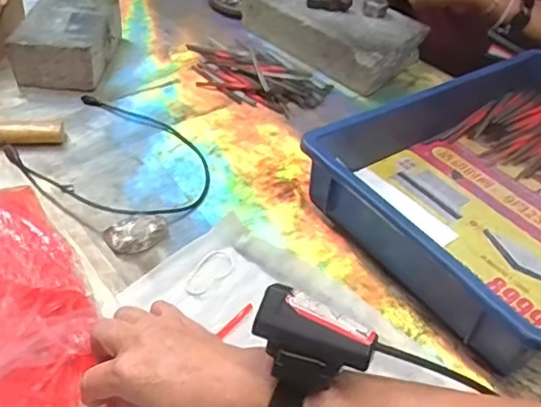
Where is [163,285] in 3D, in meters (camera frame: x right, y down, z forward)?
(-0.093, 0.072, 0.508)

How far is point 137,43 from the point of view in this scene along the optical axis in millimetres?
836

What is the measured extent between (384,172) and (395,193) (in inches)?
1.40

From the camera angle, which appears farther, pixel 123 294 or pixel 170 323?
pixel 123 294

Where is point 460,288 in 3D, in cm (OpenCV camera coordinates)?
(15.1, 6.8, 46.3)

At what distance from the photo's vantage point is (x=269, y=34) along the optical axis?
2.855 feet

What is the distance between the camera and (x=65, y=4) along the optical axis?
771 millimetres

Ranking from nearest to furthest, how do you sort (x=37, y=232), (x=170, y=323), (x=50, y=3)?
(x=170, y=323)
(x=37, y=232)
(x=50, y=3)

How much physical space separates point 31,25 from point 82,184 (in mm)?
258

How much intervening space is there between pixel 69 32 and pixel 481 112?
0.52 m

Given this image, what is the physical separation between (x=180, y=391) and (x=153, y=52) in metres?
0.58

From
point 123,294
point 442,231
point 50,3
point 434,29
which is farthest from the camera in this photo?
point 434,29

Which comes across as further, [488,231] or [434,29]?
[434,29]

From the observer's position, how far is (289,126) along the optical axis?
0.71 metres

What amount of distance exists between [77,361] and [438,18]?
0.83 m

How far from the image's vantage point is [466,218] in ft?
2.00

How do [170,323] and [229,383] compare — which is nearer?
[229,383]

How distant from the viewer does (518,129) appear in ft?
2.33

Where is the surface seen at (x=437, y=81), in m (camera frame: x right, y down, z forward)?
(0.243, -0.178, 0.841)

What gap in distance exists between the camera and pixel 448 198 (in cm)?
63.2

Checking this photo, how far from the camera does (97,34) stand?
719 millimetres

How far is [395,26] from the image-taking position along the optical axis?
83.4 centimetres

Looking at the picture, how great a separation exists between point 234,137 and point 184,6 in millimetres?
371
